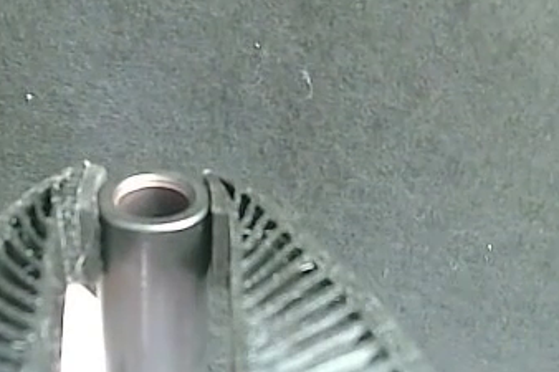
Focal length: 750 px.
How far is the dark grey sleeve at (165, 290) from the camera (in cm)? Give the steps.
True size ~ 1.8 cm
Edges: (100, 290), (207, 290)
Size in the image = 207 - 100 = 107 px
Distance from the camera = focal length * true size / size in the image = 750 * 1.8 / 107 = 12.6 cm
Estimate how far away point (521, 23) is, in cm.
26.8
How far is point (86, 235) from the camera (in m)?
0.12
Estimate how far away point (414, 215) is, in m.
0.26
